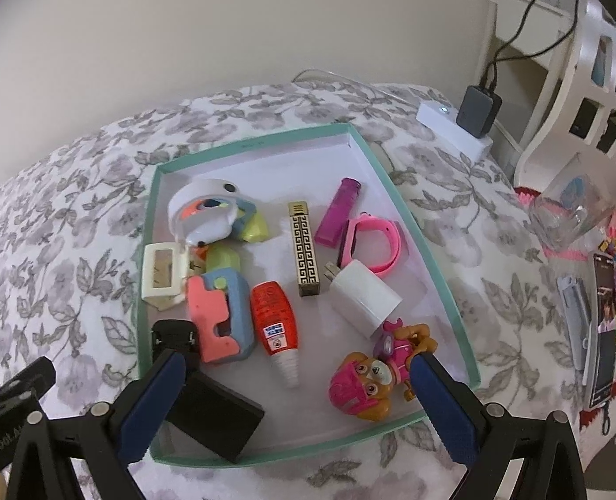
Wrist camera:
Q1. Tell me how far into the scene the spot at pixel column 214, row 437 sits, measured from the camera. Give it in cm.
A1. approximately 12.5 cm

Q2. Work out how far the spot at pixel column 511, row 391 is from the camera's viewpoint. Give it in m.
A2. approximately 0.159 m

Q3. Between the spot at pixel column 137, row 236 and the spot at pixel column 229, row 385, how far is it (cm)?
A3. approximately 19.1 cm

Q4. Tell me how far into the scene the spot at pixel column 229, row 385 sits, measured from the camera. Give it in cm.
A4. approximately 17.4 cm

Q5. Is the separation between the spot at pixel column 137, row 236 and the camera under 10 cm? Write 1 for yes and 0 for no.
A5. 0

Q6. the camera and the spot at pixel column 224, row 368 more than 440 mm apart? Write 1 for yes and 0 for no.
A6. 0

